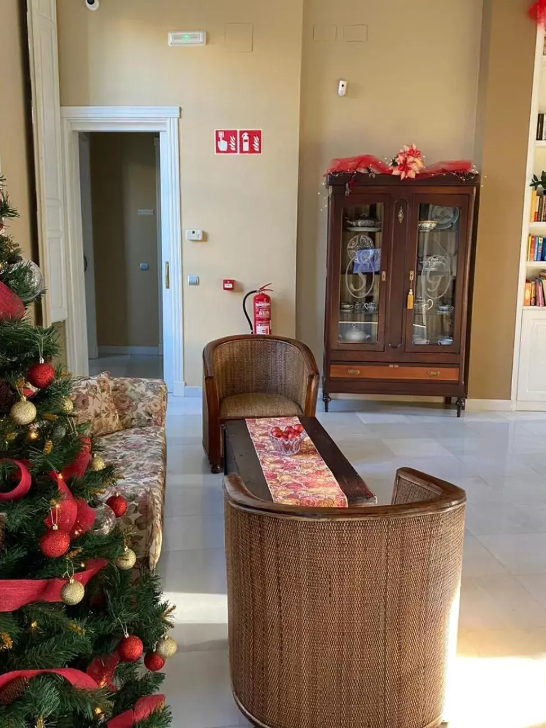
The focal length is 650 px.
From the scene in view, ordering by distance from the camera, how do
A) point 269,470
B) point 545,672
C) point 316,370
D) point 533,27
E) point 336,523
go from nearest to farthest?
point 336,523 < point 545,672 < point 269,470 < point 316,370 < point 533,27

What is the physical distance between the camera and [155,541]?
2.55 m

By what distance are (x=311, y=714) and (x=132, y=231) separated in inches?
255

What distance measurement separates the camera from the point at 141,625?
4.98ft

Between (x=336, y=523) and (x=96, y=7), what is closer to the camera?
(x=336, y=523)

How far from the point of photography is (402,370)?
17.4ft

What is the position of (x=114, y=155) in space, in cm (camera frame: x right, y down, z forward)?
(-179, -235, 726)

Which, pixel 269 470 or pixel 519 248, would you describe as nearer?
pixel 269 470

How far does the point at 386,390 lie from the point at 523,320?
50.0 inches

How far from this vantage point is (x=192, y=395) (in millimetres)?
5731

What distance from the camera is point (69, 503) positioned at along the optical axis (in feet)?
4.26

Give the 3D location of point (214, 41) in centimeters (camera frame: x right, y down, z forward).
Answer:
(-46, -257, 515)

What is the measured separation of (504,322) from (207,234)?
2.57 metres

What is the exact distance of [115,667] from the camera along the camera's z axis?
1.46 meters

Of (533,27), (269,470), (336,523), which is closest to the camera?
(336,523)

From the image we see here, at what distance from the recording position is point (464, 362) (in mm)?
5301

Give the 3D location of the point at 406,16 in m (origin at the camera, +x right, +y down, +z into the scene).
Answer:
(1.07, -2.80, 5.23)

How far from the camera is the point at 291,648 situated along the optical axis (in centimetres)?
174

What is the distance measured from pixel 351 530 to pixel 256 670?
55cm

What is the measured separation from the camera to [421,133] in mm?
5418

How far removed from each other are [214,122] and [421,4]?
190 centimetres

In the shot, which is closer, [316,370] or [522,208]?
[316,370]

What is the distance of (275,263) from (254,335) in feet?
4.27
